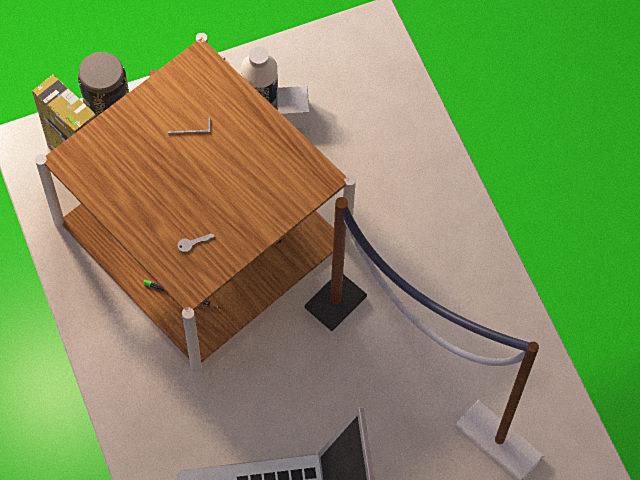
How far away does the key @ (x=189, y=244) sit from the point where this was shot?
The camera sees the key @ (x=189, y=244) at a depth of 222 cm.
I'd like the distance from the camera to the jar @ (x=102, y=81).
The jar @ (x=102, y=81) appears at a camera distance of 243 cm.
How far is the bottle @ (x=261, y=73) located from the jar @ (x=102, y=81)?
The actual distance between the bottle @ (x=261, y=73) and the jar @ (x=102, y=81) is close to 24 cm.
